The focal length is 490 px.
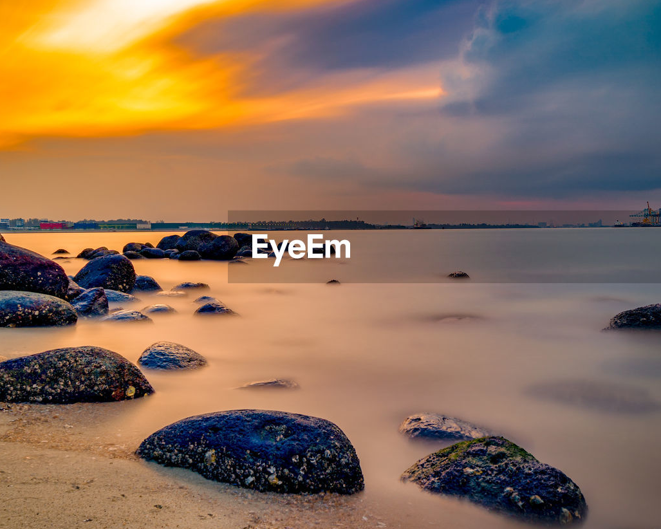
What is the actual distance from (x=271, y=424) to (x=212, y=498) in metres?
0.66

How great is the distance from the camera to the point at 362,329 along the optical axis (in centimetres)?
1135

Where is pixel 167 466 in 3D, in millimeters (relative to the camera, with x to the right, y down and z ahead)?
(-1179, 1466, 3679)

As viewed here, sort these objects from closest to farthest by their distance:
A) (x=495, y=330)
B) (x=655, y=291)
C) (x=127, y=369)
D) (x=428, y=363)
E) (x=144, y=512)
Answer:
(x=144, y=512)
(x=127, y=369)
(x=428, y=363)
(x=495, y=330)
(x=655, y=291)

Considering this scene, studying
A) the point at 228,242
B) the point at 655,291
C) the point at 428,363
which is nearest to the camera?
the point at 428,363

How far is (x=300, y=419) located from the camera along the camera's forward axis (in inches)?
152

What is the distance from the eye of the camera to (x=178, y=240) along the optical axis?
37.1 metres

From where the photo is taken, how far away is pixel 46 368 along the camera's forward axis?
192 inches

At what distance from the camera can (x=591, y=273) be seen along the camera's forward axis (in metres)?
24.9

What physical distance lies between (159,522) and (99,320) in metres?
7.57

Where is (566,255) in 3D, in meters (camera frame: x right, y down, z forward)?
(17.95, -0.69, 36.63)

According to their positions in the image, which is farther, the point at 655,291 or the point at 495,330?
the point at 655,291

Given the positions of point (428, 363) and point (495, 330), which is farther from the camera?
point (495, 330)

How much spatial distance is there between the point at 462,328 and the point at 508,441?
783 cm

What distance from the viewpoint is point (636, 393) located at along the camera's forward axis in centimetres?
667

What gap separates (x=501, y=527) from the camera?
3291 mm

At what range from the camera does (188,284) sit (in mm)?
15264

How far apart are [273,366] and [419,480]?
4.21 meters

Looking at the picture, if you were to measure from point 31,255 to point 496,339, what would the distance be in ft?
32.6

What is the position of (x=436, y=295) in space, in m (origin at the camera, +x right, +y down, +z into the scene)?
(3.70, 1.09, 17.11)

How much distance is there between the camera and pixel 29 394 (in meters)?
4.75

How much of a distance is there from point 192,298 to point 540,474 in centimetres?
1148
